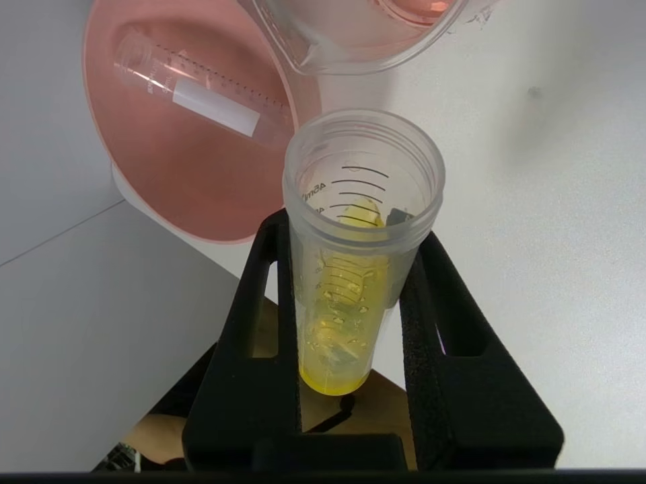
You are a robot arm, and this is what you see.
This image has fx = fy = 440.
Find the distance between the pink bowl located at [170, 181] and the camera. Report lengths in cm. 29.0 cm
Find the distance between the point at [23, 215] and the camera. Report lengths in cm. 33.9 cm
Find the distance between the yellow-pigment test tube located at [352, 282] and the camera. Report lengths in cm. 10.1 cm
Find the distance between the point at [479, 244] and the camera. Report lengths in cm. 27.1 cm
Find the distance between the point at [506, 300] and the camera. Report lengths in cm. 28.2 cm
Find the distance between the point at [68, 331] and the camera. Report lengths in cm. 44.8 cm
